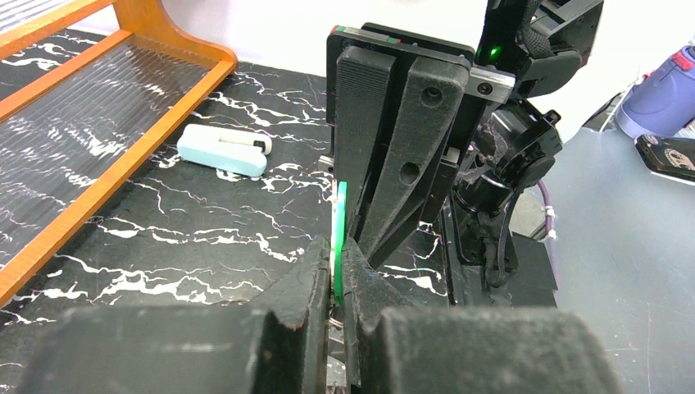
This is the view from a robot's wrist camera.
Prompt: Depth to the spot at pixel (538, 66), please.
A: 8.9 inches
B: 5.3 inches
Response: A

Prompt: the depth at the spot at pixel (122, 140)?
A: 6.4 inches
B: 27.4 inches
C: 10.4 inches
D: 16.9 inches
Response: D

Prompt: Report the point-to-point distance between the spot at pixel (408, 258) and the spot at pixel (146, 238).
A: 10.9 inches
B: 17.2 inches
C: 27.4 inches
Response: A

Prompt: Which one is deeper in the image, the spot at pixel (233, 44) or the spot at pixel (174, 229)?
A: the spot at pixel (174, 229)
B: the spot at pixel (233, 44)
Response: B

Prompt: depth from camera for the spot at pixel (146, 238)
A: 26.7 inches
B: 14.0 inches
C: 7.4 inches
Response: B

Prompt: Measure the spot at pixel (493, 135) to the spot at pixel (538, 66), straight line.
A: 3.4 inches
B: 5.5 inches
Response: B

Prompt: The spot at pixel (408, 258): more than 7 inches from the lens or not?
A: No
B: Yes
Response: B

